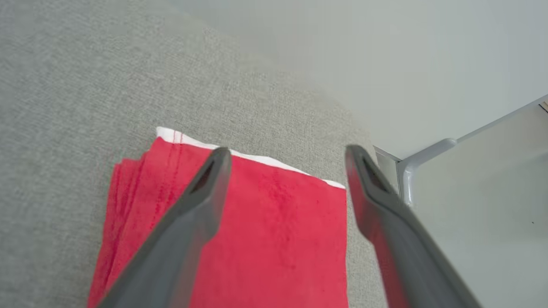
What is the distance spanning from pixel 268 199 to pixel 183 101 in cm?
10.6

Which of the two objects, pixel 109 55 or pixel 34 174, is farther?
pixel 109 55

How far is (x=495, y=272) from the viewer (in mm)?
1217

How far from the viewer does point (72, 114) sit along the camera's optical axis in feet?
0.59

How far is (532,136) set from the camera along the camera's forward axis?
7.308ft

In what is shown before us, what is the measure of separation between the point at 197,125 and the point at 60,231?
110 millimetres

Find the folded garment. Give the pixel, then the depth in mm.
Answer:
(293, 266), 190 mm

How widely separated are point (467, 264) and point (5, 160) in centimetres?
141.6

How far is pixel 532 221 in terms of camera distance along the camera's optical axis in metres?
1.59

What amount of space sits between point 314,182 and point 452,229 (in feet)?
4.04

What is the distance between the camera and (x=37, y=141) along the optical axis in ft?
0.54

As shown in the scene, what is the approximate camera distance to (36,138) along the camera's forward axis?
164 millimetres

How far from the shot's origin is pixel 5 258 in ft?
0.46

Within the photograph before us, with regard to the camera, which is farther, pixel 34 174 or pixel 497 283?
pixel 497 283

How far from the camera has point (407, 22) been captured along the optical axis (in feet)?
1.69

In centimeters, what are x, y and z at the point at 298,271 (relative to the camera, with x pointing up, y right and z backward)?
(-7.5, 1.6, -19.1)

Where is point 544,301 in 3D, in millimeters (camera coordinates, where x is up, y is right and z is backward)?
(-683, 1243, -1309)

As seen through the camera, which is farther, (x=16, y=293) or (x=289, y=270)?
(x=289, y=270)
